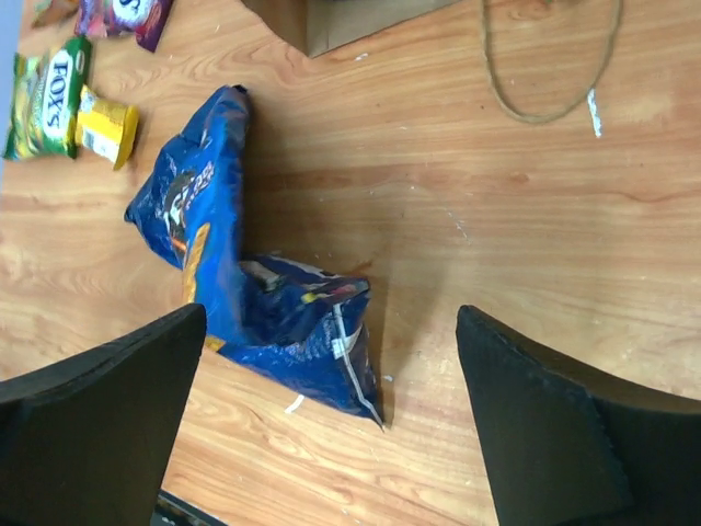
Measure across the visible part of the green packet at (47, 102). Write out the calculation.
Physical size ≈ 12.5 cm
Edges: (41, 156), (54, 47)
Size in the image = √((54 − 41)² + (156 − 47)²) = 110 px
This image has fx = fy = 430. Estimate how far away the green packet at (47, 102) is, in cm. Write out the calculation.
Distance from the camera = focal length × physical size / size in the image = 430 × 12.5 / 110 = 48.9 cm
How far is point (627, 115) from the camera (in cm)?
21.1
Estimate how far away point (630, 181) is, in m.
0.208
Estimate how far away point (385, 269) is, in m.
0.273
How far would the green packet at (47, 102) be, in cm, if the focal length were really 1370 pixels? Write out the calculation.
Distance from the camera = focal length × physical size / size in the image = 1370 × 12.5 / 110 = 155.7 cm
